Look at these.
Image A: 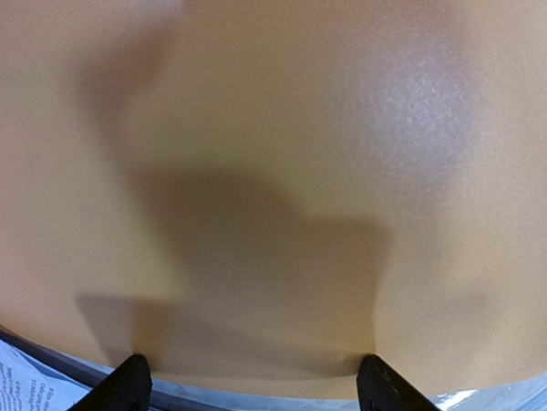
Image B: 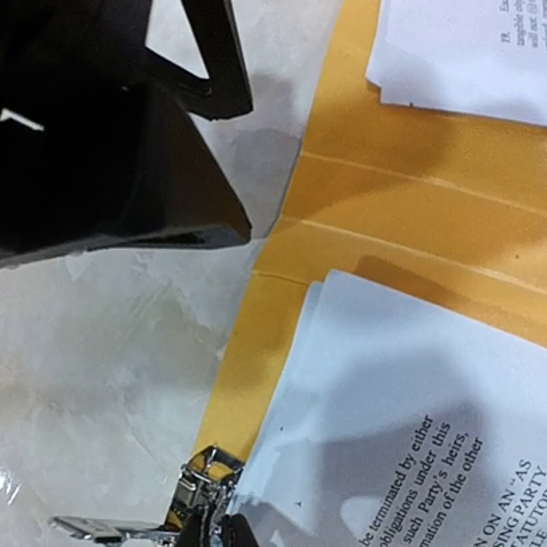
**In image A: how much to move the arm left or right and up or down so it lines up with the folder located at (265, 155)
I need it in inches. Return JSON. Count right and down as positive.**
{"right_in": 0.1, "down_in": -2.9}

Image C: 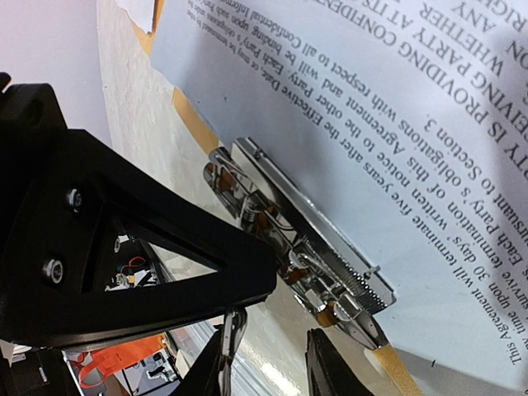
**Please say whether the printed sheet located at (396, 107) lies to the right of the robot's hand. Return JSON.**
{"result": true}

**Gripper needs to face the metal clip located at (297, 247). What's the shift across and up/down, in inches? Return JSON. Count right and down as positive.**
{"right_in": 0.4, "down_in": -1.4}

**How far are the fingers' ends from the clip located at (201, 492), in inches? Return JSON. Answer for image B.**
{"result_in": 1.1}

